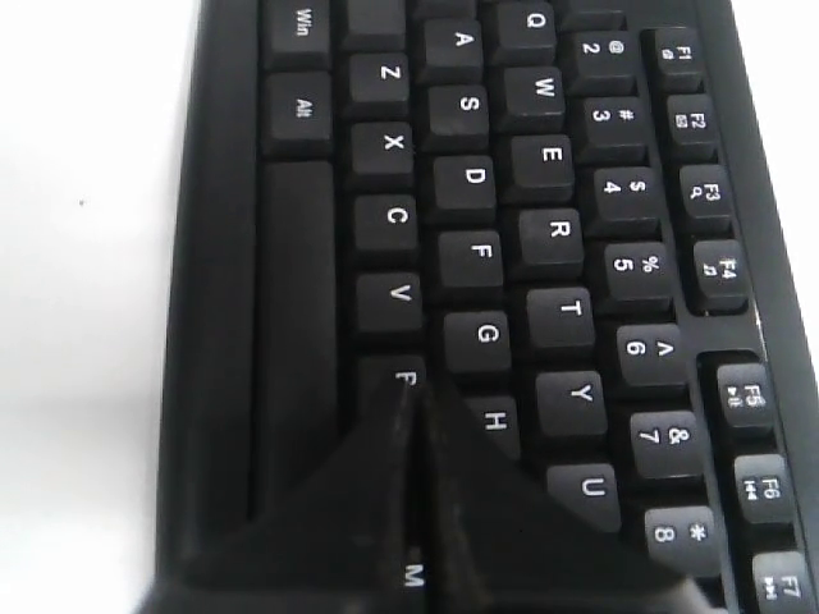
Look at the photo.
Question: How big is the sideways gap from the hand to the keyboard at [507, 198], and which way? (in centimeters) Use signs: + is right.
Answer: 2.3

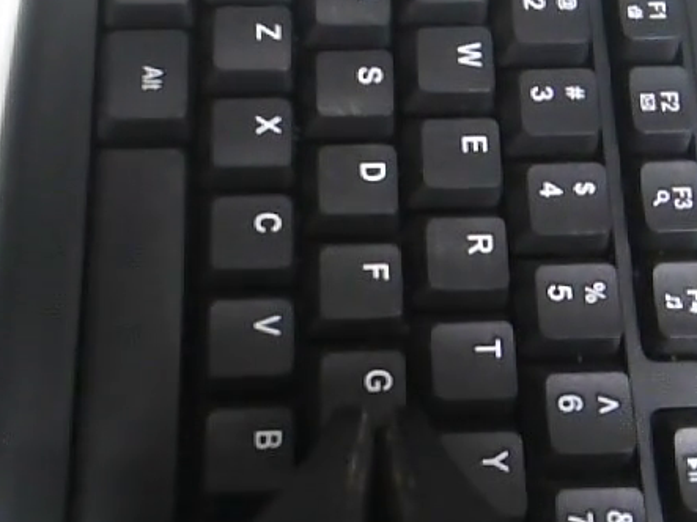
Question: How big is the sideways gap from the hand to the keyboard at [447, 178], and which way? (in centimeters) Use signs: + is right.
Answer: 1.3

